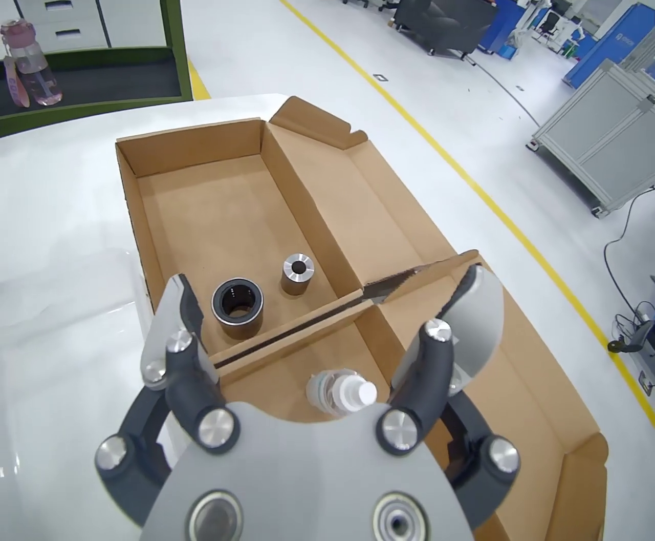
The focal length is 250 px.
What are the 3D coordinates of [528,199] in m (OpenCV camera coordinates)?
(1.616, -0.469, 1.748)

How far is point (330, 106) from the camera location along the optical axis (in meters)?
1.65

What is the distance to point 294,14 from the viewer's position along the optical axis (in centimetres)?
237.2

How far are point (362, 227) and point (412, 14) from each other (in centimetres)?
376.0

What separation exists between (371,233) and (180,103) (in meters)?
0.45

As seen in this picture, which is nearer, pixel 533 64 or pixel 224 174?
pixel 224 174

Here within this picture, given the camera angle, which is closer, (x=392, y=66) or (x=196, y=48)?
(x=196, y=48)

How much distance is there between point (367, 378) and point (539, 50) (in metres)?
8.19

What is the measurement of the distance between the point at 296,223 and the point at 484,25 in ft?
13.37

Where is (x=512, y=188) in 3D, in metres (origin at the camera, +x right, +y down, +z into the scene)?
(1.488, -0.548, 1.753)

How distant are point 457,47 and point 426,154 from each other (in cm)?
236.9

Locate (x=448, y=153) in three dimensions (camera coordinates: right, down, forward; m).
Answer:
(0.964, -0.779, 1.730)

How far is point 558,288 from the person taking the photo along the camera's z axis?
1365mm

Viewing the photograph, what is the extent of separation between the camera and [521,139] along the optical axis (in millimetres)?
2239

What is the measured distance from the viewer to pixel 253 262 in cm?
34.7

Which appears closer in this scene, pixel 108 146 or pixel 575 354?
pixel 108 146

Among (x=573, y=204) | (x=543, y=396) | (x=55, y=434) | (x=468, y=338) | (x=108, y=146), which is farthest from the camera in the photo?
(x=573, y=204)

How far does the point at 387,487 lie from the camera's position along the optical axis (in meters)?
0.05

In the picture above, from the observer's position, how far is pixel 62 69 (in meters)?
0.70

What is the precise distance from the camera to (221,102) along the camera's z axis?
487 mm

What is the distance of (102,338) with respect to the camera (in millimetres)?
270

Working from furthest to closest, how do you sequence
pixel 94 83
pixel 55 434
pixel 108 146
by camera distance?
pixel 94 83 > pixel 108 146 > pixel 55 434

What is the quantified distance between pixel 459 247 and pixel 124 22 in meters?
2.31
